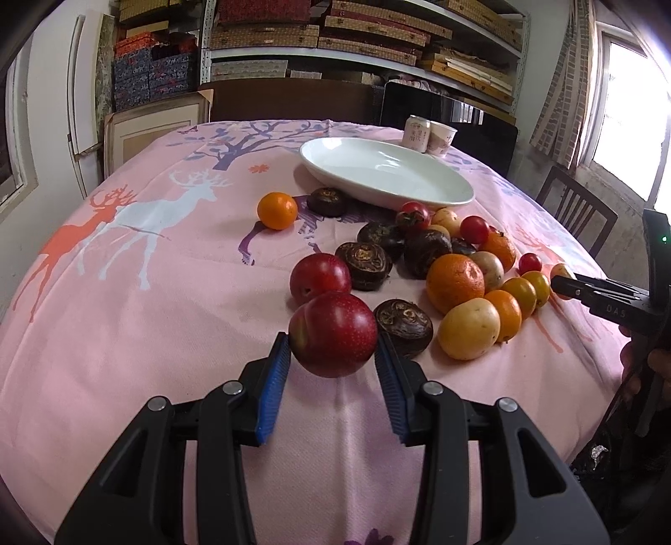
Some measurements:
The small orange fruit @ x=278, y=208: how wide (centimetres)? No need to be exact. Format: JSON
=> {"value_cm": 4}
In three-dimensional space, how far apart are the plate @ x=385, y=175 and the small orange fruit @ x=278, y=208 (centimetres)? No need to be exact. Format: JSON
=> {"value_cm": 22}
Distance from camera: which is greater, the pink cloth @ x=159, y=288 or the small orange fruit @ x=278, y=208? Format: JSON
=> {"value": "small orange fruit"}
